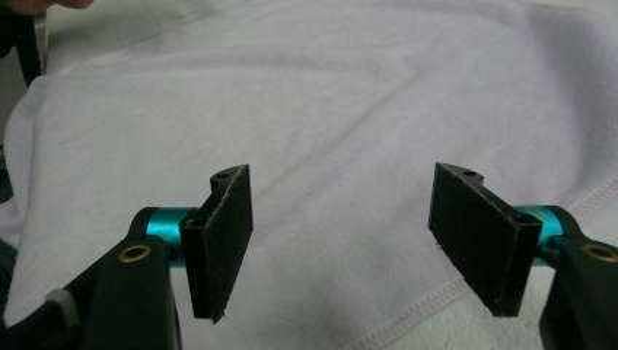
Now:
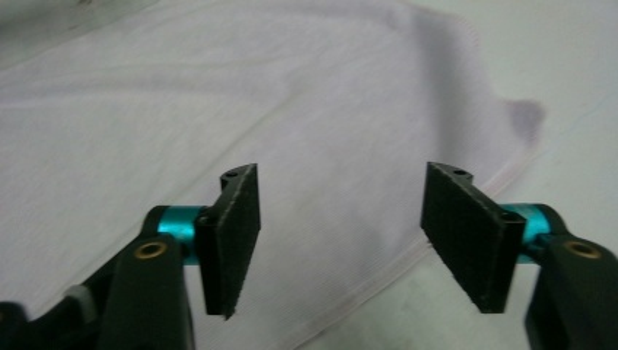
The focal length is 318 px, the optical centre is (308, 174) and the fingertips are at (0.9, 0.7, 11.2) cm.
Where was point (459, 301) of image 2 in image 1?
out of view
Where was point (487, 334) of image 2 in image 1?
out of view
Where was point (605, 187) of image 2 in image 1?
out of view
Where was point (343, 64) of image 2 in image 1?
[461, 52]
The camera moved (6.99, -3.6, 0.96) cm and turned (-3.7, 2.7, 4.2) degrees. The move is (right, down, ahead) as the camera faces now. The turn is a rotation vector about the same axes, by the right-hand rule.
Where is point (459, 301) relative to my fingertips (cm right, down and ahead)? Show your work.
Same point in image 1: out of view, so can't triangulate
Estimated depth ~ 12.8 cm
Right of the camera = (x - centre x) * depth / focal length = (459 - 308) * 12.8 / 318 = 6.1 cm
Down from the camera = (y - centre y) * depth / focal length = (301 - 174) * 12.8 / 318 = 5.1 cm
From the fingertips = (right, down, depth) - fingertips = (6.1, 5.1, 12.8) - (0.9, 0.7, 11.2) = (5.2, 4.4, 1.6) cm
Between the fingers? no
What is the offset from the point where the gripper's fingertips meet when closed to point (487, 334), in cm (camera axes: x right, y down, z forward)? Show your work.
Same point in image 1: out of view, so can't triangulate
Estimated depth ~ 12.1 cm
Right of the camera = (x - centre x) * depth / focal length = (487 - 308) * 12.1 / 318 = 6.8 cm
Down from the camera = (y - centre y) * depth / focal length = (334 - 174) * 12.1 / 318 = 6.1 cm
From the fingertips = (right, down, depth) - fingertips = (6.8, 6.1, 12.1) - (0.9, 0.7, 11.2) = (5.9, 5.4, 0.9) cm
Between the fingers? no
